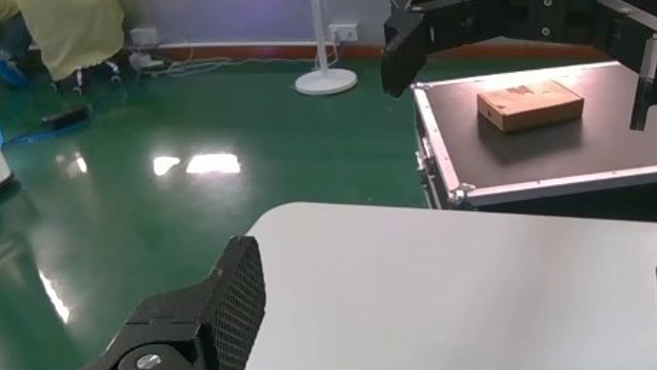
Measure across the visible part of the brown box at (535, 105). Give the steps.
Real size ≈ 26.7 cm
Edges: (481, 115), (582, 97)
Size in pixels = sqrt((582 - 481)^2 + (115 - 97)^2) = 103 px
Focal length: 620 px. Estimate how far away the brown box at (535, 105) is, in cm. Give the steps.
Distance = focal length * real size / size in pixels = 620 * 26.7 / 103 = 160.7 cm
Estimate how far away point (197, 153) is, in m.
2.66
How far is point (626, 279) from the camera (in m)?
0.72
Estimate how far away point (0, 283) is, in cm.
190.8
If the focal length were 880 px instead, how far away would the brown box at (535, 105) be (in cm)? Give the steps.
Distance = focal length * real size / size in pixels = 880 * 26.7 / 103 = 228.1 cm
